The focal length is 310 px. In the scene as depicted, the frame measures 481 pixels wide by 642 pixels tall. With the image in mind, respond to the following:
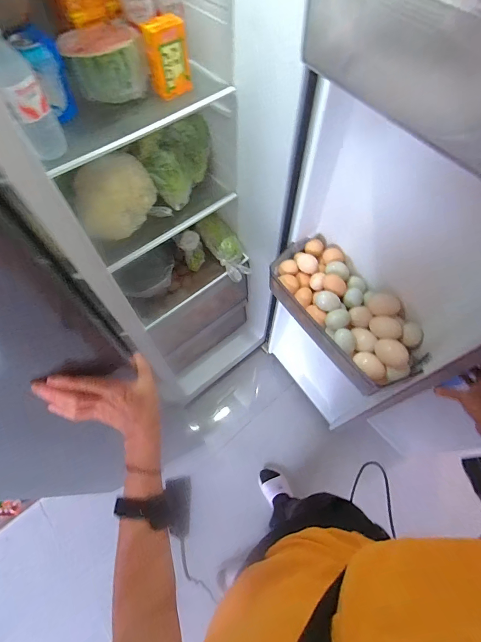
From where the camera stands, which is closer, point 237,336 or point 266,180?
point 266,180

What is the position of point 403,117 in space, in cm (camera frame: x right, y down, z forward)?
(15.5, -19.4, 29.7)

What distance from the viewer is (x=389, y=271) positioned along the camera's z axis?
616mm

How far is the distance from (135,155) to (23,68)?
321mm

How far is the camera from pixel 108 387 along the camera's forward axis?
1.284 feet

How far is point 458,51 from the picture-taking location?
235 mm

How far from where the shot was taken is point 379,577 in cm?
24.1

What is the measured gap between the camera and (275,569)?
36.6cm

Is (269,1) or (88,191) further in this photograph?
(88,191)

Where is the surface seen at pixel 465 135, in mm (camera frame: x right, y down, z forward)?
(186, -153, 257)

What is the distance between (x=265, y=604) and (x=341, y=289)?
0.526 m

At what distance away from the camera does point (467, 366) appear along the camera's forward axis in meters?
0.568

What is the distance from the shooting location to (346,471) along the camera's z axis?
1.209 m

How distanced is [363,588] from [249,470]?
3.641 ft

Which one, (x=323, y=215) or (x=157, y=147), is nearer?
(x=323, y=215)

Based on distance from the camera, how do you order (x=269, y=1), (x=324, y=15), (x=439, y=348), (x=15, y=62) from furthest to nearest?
(x=439, y=348)
(x=269, y=1)
(x=15, y=62)
(x=324, y=15)

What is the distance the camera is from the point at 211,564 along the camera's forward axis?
1124 mm

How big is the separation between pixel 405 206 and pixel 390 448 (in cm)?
114.0

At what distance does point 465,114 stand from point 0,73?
56.7 centimetres

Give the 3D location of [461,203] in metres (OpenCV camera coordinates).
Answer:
(0.284, -0.151, 0.400)

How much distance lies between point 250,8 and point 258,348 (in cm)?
116.4

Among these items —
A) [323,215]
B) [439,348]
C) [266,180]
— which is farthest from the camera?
[266,180]

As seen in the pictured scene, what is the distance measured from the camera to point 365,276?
26.72 inches
